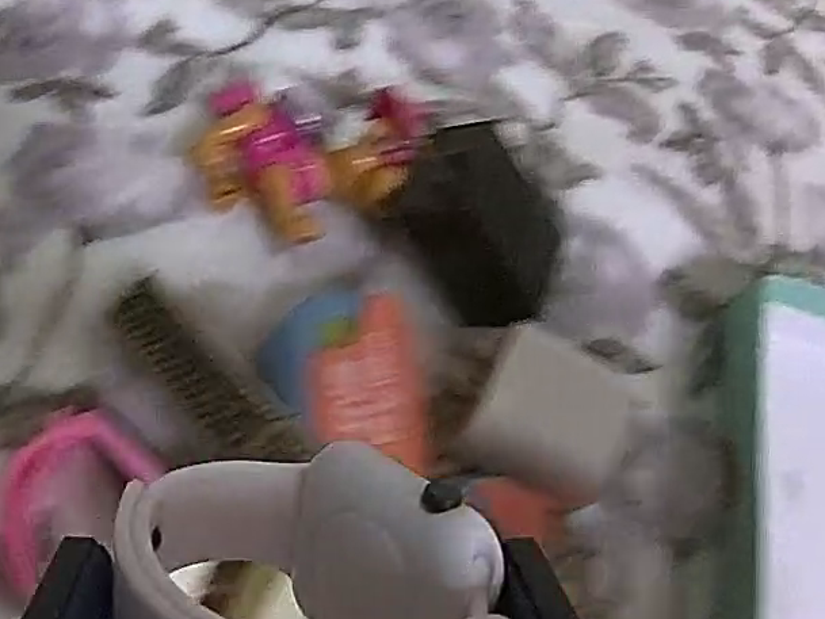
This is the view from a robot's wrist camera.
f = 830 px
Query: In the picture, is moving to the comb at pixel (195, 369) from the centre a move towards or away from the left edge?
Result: Towards.
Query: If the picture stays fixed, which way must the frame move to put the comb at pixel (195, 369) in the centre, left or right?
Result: Left.
